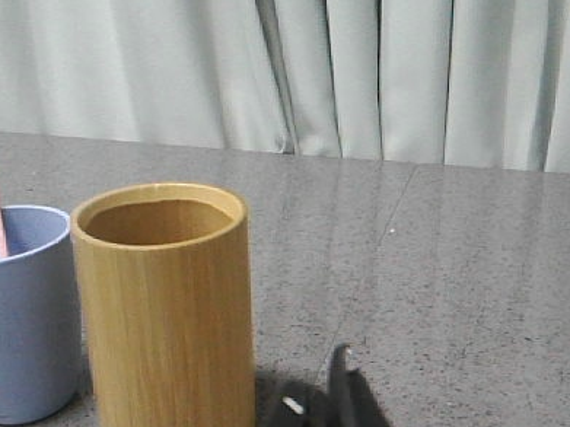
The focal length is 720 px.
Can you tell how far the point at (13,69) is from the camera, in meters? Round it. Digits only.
0.94
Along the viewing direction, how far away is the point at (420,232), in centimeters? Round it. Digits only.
63
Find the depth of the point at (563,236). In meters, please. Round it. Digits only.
0.62
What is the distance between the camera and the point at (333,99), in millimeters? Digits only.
830
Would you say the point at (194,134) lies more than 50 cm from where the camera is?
Yes
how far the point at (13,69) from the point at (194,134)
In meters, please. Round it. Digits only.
0.25
